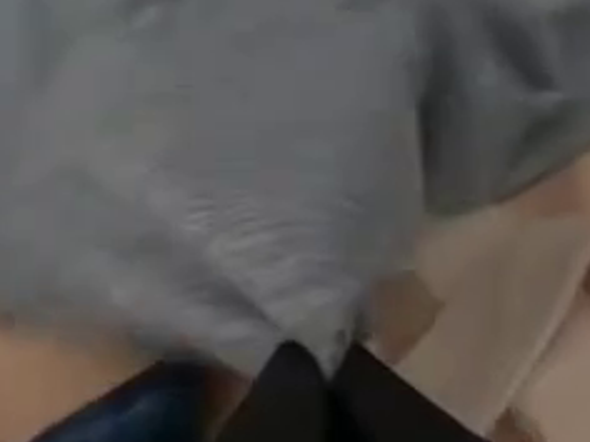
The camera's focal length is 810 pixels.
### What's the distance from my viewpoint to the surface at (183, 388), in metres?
Close to 0.239 metres.

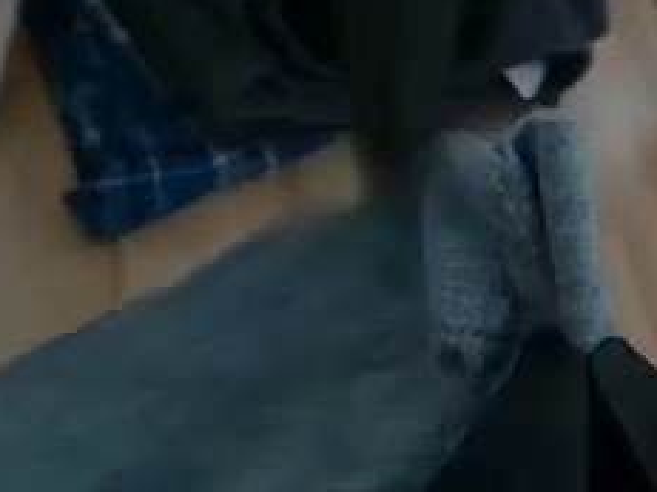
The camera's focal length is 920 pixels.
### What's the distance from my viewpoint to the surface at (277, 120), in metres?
Close to 0.371 metres.

